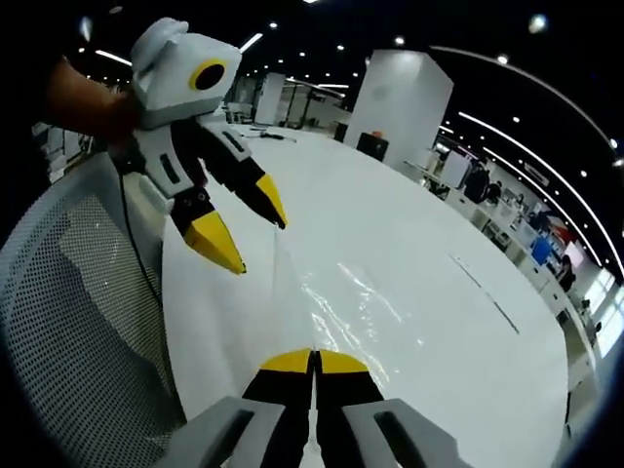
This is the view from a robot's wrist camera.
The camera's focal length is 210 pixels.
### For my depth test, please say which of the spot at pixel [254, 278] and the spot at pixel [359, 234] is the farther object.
spot at pixel [359, 234]

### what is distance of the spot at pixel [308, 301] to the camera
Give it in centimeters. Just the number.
23.9

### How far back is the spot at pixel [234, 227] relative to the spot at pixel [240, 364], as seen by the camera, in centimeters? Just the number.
15.1

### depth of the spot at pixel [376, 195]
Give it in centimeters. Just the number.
63.7

